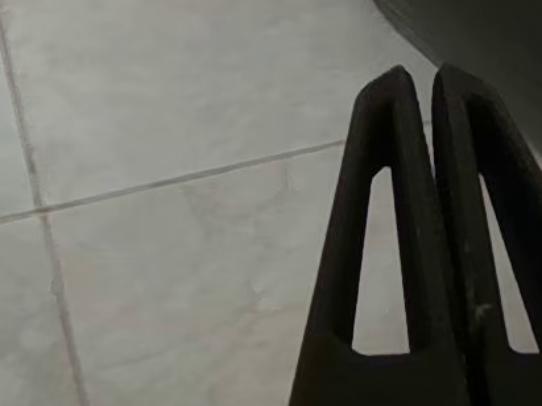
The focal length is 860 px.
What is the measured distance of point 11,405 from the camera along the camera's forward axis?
440mm

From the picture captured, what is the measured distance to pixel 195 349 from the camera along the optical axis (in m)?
0.462

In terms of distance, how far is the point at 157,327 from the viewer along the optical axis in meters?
0.446

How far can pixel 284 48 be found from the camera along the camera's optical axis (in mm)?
394

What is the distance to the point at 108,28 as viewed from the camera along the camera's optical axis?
0.362 metres

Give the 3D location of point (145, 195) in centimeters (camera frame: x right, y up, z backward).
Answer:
(-5.7, 0.4, -40.7)

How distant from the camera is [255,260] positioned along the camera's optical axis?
17.56 inches

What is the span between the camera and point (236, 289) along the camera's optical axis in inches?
17.78

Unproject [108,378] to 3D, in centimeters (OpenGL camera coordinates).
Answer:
(-8.0, -8.8, -45.2)

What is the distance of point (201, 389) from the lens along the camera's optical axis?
47.8cm

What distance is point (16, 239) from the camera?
15.60 inches

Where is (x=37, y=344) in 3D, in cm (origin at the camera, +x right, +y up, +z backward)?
(-11.0, -6.6, -42.8)

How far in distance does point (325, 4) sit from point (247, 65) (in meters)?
0.045

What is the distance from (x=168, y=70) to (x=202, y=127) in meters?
0.033

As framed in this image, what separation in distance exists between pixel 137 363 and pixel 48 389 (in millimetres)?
44
